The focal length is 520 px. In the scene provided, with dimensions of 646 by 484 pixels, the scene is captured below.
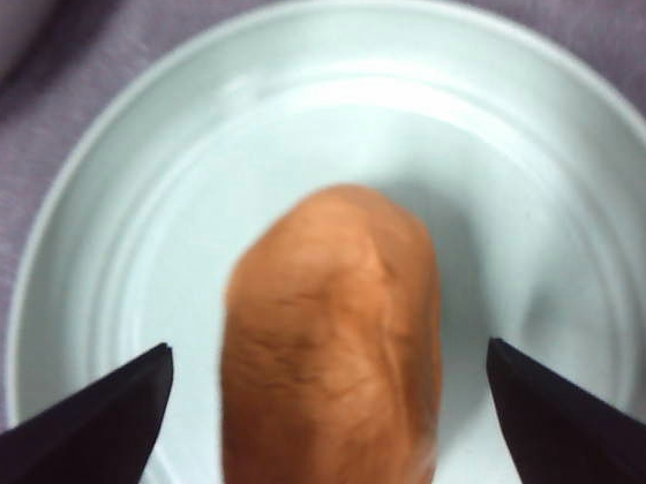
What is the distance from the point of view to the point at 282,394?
0.367 feet

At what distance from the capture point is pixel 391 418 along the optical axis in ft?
0.356

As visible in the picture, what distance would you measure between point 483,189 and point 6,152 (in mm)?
187

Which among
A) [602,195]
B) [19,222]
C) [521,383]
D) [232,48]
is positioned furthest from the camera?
[19,222]

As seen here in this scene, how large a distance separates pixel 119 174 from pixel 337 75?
80mm

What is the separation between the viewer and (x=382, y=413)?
0.108m

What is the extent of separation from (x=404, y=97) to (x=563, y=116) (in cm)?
4.7

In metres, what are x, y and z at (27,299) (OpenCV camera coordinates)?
(-0.095, 0.018, 0.170)

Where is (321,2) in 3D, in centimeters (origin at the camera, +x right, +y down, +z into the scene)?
(-0.1, -7.1, 15.5)

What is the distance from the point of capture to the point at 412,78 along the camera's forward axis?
0.525 feet

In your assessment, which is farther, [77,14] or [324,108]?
[77,14]

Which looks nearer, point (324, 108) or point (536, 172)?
point (536, 172)

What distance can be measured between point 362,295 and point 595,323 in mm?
74

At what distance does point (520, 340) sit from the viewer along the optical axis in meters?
0.148

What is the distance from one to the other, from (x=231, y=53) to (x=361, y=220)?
0.270 ft

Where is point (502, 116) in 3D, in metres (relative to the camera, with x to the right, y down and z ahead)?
(0.053, -0.037, 0.152)

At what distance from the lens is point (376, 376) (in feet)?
0.357

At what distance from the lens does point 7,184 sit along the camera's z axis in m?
0.212

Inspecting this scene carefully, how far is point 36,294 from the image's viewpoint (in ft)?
0.562

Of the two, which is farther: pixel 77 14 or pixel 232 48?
pixel 77 14

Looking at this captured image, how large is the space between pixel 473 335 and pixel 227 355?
2.89 inches

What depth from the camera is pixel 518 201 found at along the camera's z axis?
15.2cm

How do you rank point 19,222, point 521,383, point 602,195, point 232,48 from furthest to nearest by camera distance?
point 19,222 → point 232,48 → point 602,195 → point 521,383
